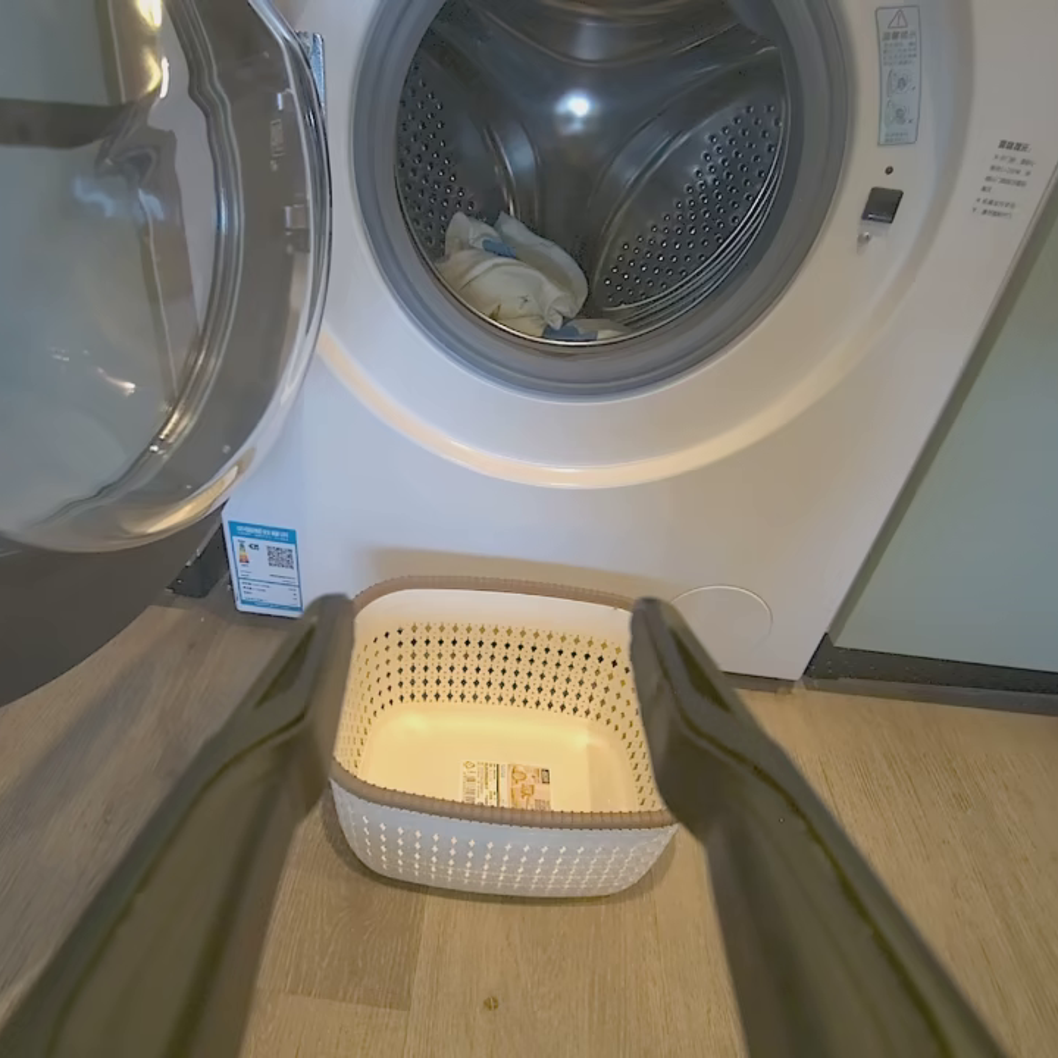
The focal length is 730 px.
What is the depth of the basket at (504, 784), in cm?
60.2
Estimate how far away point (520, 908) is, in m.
0.573
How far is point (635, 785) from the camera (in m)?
0.650
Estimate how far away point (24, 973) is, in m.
0.504
